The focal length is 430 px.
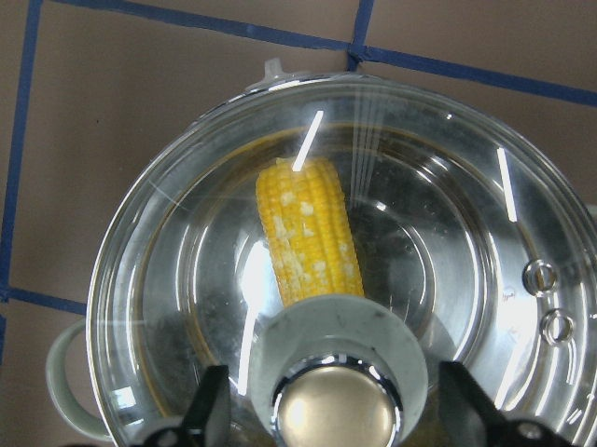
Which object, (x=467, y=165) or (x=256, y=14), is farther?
(x=256, y=14)

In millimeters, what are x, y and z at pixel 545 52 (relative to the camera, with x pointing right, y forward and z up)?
(173, 305, 121)

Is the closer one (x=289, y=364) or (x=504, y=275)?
(x=289, y=364)

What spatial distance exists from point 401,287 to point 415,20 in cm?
19.0

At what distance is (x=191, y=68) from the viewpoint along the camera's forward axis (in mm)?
324

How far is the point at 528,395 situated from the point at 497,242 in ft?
0.26

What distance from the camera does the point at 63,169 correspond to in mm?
342

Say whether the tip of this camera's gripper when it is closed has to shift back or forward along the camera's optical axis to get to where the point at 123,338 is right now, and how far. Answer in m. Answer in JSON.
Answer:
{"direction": "forward", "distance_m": 0.061}

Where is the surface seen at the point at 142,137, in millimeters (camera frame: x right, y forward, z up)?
(-122, 334, 67)

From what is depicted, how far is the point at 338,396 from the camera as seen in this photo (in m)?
0.14

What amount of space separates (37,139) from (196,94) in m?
0.13

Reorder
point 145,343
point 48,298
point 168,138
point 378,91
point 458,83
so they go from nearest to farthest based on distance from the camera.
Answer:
point 378,91 → point 145,343 → point 458,83 → point 168,138 → point 48,298

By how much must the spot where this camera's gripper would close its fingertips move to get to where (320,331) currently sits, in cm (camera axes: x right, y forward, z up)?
(-0.4, 0.2, 1.7)

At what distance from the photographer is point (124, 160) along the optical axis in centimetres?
33.8

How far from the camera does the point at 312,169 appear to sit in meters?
0.23

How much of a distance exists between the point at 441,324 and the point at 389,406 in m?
0.15

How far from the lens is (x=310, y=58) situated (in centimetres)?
31.7

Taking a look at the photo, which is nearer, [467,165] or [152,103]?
[467,165]

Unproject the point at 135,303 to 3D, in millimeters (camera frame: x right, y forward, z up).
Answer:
(-85, 223, -41)

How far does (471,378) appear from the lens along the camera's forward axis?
0.14m

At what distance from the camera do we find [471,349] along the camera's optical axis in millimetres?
263

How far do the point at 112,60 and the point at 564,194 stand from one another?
12.33 inches

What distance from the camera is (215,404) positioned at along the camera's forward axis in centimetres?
12.6

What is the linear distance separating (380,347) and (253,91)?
0.12m

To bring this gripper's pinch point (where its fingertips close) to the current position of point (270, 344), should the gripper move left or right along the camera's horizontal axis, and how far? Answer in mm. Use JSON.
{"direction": "left", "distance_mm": 23}

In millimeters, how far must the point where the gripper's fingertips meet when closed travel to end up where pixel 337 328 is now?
19

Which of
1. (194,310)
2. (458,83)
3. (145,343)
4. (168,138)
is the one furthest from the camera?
(168,138)
